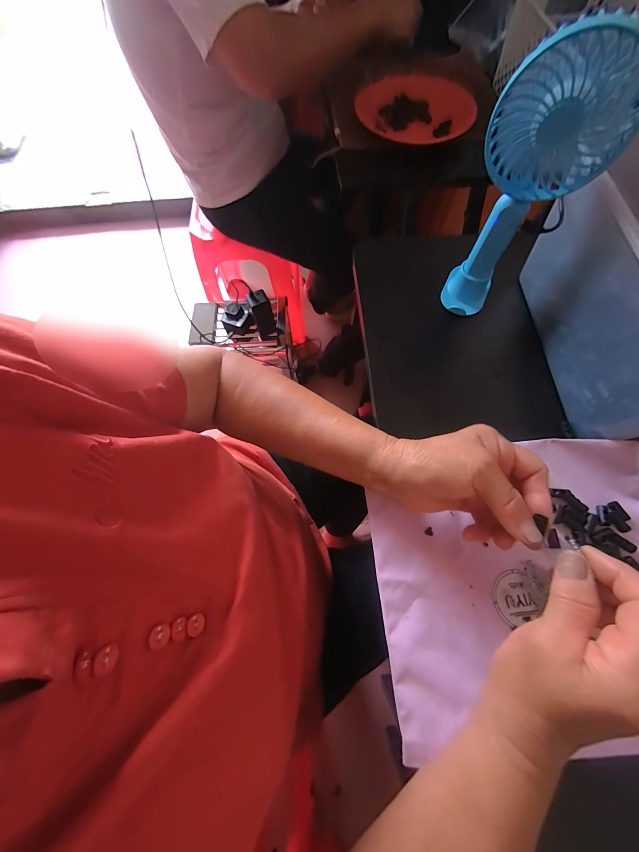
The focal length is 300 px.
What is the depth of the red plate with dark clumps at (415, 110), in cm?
52.2
